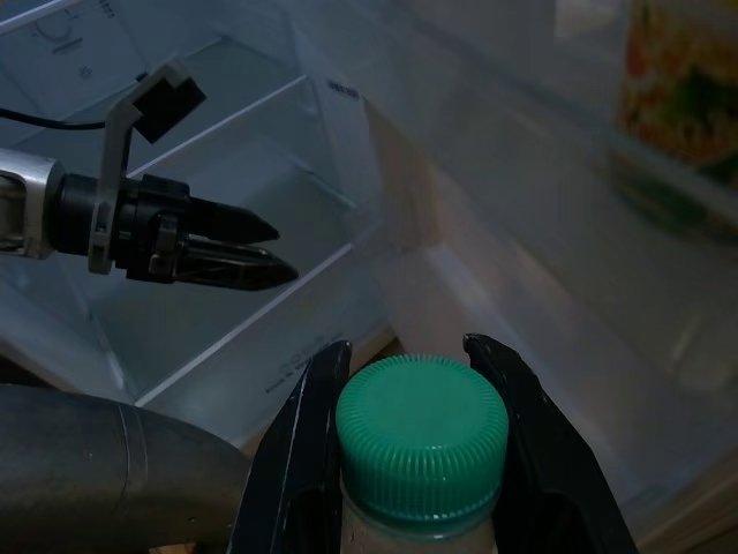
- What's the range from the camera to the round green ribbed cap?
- approximately 67 mm
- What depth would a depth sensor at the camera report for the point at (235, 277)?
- approximately 300 mm
